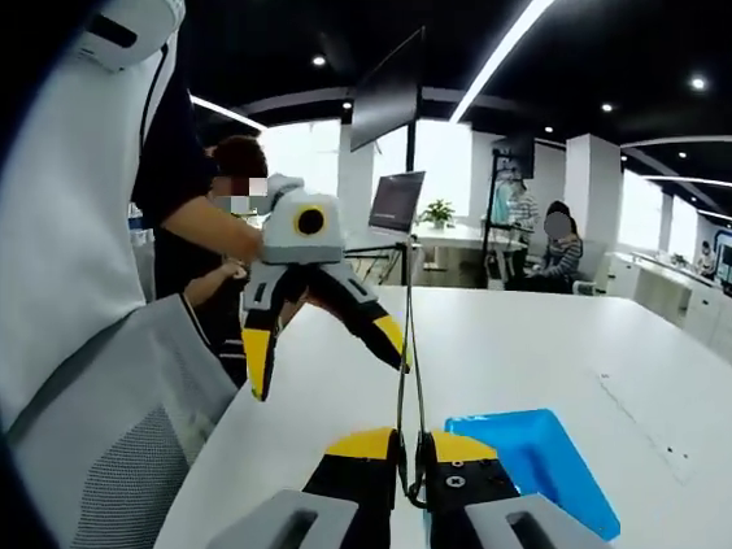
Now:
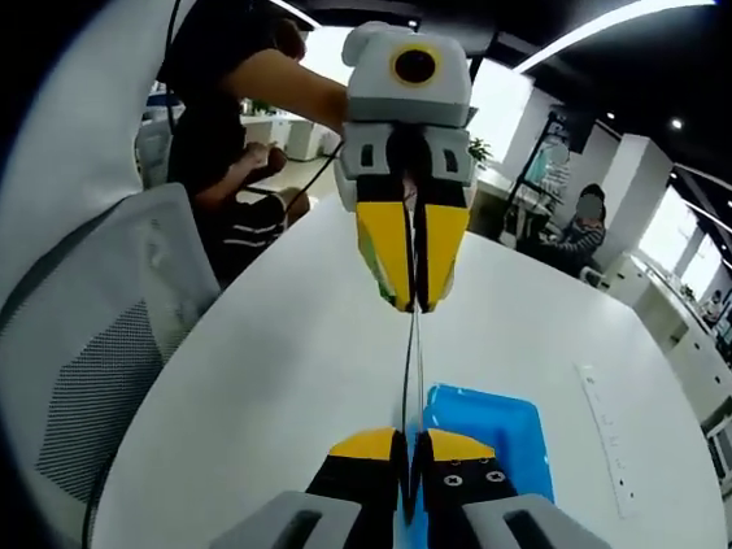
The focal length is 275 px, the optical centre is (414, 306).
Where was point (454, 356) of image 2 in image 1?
[466, 395]
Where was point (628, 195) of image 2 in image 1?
[591, 197]
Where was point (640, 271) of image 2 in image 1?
[628, 263]
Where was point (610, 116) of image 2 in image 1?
[548, 129]
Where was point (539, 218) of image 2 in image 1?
[517, 254]
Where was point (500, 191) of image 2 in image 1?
[473, 242]
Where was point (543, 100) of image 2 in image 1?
[484, 140]
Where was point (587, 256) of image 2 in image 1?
[573, 271]
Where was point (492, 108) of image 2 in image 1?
[441, 165]
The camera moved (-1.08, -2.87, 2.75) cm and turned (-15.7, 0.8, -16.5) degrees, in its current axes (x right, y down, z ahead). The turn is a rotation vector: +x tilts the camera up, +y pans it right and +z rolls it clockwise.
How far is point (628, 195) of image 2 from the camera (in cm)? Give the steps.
Same point in image 1: (591, 197)
Lens distortion: too large to triangulate
Depth by eye ≈ 281.7 cm
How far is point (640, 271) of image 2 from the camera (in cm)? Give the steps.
Same point in image 1: (628, 263)
Lens distortion: too large to triangulate
Depth by eye ≈ 228.2 cm
